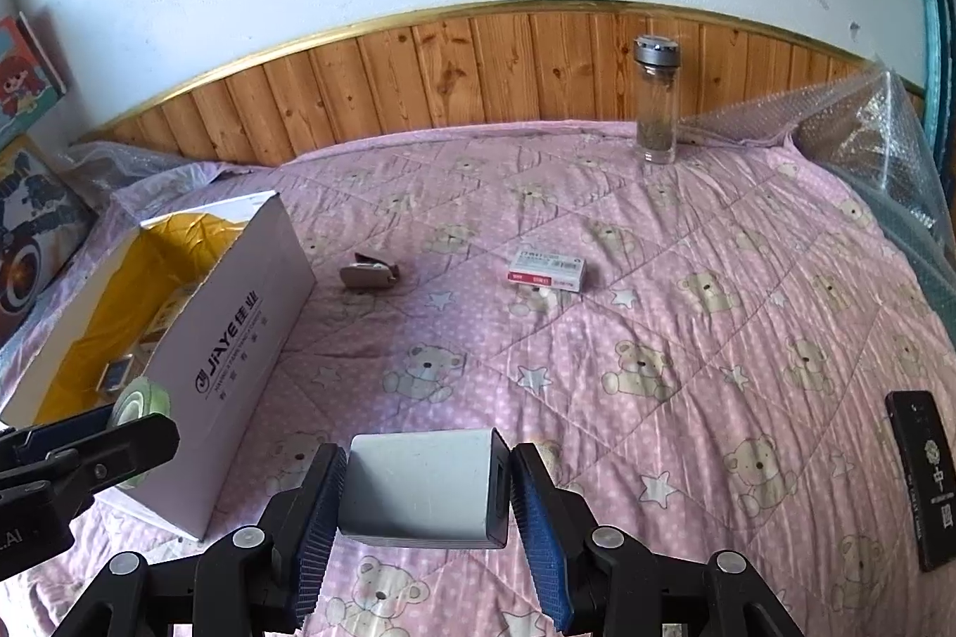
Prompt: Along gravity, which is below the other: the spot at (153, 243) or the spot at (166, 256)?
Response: The spot at (166, 256) is lower.

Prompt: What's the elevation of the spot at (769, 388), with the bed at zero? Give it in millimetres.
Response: It's 0 mm up.

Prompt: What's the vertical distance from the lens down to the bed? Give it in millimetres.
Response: It's 276 mm up.

